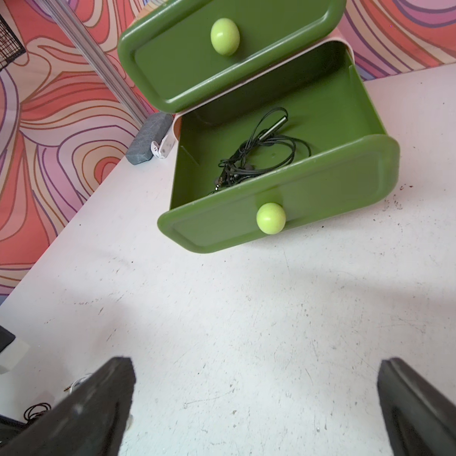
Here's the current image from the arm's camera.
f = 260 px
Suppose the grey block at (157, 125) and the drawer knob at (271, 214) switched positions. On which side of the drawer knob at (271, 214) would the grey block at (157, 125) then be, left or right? right
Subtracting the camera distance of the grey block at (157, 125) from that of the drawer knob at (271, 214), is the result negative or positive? negative
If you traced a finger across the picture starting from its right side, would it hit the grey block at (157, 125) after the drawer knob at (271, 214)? yes
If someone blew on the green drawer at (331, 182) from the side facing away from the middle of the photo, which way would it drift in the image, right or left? left
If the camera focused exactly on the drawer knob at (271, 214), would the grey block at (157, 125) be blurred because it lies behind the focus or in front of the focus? behind the focus
